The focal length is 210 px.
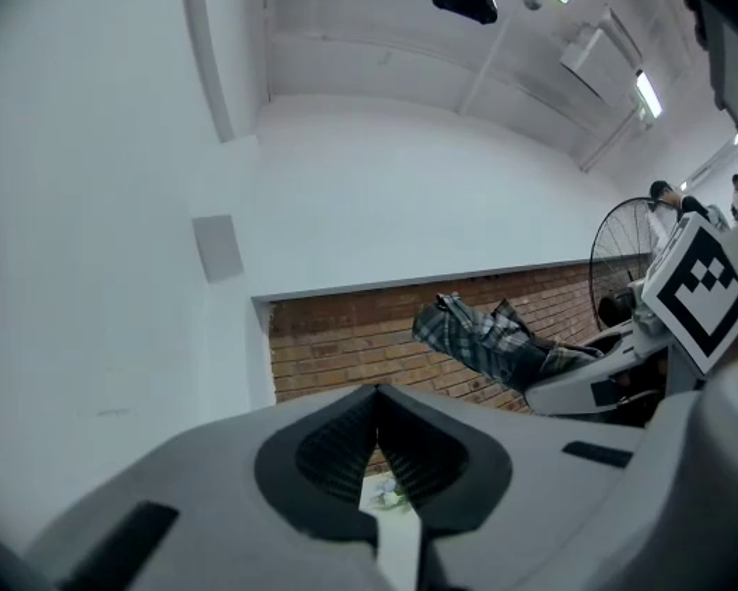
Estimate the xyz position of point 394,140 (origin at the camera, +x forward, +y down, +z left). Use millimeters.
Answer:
(1194, -1029, -162)

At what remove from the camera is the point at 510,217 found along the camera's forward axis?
1.143 meters

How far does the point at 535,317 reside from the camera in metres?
1.106

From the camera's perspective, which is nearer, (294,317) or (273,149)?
(294,317)

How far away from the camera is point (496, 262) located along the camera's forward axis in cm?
99.4

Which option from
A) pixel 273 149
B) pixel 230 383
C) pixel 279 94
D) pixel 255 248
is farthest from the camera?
pixel 279 94

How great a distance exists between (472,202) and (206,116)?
1.412 metres

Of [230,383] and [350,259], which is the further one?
[350,259]

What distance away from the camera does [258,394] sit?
664 millimetres

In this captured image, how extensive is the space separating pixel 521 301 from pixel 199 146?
178.8 cm

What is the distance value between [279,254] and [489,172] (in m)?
1.523

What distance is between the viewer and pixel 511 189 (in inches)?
49.88

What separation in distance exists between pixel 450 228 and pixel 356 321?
0.660m

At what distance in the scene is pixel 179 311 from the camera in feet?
1.660

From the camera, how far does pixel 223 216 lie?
1.952ft

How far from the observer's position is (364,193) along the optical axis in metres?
0.982

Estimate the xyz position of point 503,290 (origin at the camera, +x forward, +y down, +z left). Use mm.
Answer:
(1126, -21, -800)

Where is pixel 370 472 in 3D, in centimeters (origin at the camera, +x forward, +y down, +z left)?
(72.8, 72.5, 0.0)

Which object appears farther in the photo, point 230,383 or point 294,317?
point 294,317

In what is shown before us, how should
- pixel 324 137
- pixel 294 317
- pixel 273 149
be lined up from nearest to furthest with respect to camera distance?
pixel 294 317 < pixel 273 149 < pixel 324 137

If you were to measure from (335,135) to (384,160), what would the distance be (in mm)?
374

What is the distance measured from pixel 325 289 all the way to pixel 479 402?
887 millimetres

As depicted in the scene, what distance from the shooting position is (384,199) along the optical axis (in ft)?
3.253
